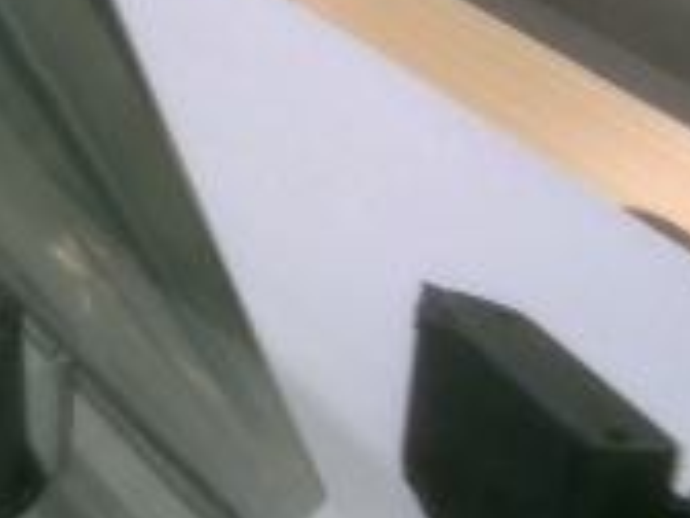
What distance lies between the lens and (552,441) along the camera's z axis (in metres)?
0.080

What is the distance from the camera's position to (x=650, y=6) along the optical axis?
1979 millimetres

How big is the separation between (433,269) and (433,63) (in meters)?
0.138

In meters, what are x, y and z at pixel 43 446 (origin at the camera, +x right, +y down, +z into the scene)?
(-0.062, 0.039, 0.175)

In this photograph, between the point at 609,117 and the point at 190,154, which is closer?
the point at 190,154

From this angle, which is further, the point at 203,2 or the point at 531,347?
the point at 203,2

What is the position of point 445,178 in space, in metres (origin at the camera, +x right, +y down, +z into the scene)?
(0.029, -0.024, 0.291)

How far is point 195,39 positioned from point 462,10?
143 millimetres

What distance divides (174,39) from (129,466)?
17.2 centimetres

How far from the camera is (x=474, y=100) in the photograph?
1.189 ft

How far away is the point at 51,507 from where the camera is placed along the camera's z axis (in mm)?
177

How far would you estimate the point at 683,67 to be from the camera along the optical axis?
1.841 meters

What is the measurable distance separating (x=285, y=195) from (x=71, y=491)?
117mm

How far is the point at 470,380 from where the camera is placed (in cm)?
9.3

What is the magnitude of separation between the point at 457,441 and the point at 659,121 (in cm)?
31.7

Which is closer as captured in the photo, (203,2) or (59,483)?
(59,483)

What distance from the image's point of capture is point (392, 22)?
39.0 centimetres

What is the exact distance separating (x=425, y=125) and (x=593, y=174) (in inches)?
2.92

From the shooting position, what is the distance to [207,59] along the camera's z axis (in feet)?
1.002

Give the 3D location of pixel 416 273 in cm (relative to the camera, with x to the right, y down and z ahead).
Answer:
(1.8, 0.4, 26.0)

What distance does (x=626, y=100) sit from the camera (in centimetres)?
38.9

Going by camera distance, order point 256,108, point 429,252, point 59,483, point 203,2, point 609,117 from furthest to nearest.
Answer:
point 609,117 → point 203,2 → point 256,108 → point 429,252 → point 59,483

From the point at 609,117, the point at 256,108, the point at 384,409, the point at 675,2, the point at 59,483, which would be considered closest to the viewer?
the point at 59,483
